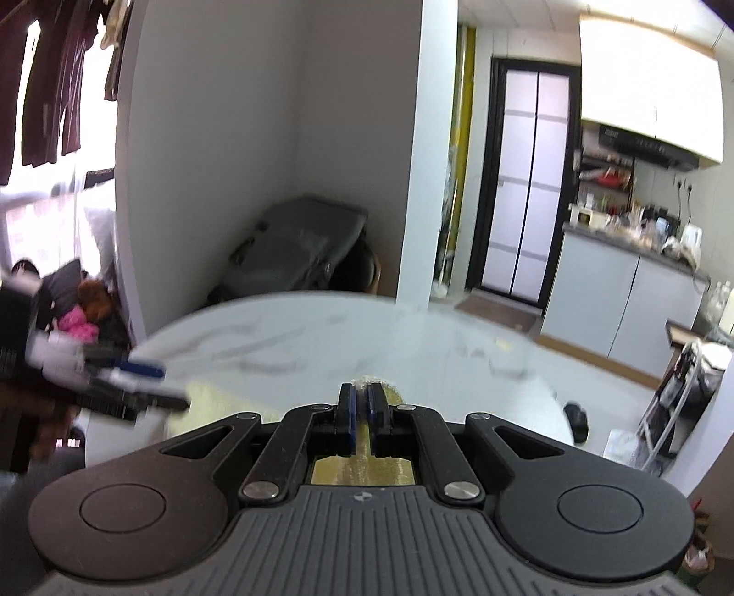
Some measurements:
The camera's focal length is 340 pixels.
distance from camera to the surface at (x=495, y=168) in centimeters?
230.5
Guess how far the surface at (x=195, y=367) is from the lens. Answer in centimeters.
39.1
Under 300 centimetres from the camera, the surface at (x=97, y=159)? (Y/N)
Y
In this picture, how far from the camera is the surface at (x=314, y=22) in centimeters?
89.5
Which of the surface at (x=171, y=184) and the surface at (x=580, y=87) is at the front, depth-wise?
surface at (x=171, y=184)
